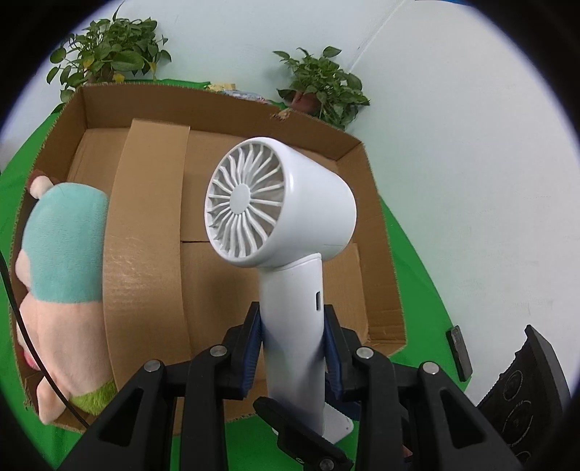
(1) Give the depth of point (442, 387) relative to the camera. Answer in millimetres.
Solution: It's 52 mm away.
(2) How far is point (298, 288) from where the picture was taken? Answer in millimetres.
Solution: 95 mm or so.
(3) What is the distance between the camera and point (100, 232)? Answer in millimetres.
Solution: Roughly 120 mm.
